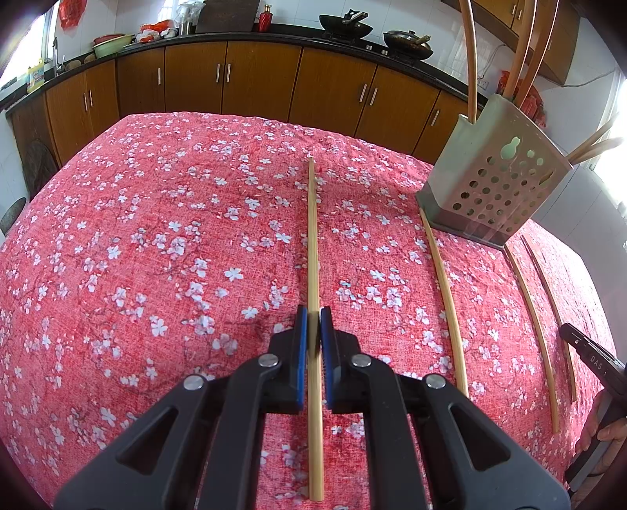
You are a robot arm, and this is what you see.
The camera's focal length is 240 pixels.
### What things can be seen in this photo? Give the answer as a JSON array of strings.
["floral cloth", "chopsticks", "perforated holder", "black gripper jaws", "cabinets", "countertop", "pans", "hand"]

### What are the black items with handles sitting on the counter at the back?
They are cooking pans.

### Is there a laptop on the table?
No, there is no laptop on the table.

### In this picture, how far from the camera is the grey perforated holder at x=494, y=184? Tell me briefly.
That's 0.169 m.

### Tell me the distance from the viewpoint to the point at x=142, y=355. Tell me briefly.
0.095 m.

